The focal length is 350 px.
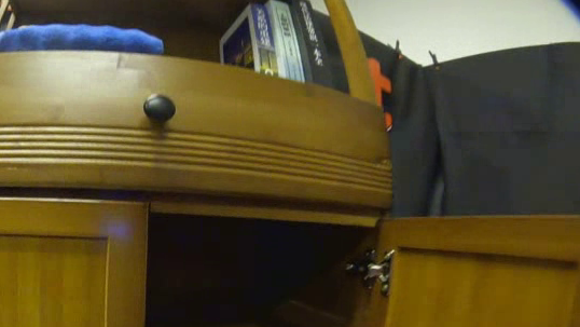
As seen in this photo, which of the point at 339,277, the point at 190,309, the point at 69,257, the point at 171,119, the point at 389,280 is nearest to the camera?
the point at 69,257

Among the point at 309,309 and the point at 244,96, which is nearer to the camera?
the point at 244,96

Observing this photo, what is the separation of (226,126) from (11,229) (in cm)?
20.0

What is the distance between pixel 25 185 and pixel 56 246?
0.061 metres

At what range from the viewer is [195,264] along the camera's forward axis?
1.849 feet

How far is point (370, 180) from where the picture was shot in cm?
36.7

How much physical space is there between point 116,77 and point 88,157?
0.083 meters

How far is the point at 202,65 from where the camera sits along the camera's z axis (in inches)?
11.70

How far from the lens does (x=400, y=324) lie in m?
0.307

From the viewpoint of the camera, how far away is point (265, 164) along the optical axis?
30.6cm

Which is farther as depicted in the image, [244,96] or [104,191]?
[244,96]

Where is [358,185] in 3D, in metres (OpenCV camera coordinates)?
(0.072, 0.022, 0.356)

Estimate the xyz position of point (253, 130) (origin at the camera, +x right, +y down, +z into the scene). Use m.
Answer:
(-0.031, -0.033, 0.307)

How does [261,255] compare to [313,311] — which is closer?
[313,311]

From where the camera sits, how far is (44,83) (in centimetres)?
22.5

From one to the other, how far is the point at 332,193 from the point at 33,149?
0.267m

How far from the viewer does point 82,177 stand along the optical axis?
0.225m

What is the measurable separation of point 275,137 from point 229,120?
0.150 feet

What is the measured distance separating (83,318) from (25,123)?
0.609 feet

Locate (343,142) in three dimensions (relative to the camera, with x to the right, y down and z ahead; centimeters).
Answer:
(5.6, -2.5, 35.7)

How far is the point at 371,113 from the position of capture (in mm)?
392

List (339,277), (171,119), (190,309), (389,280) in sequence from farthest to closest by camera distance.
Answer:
(190,309), (339,277), (389,280), (171,119)

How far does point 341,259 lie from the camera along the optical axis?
0.426 metres
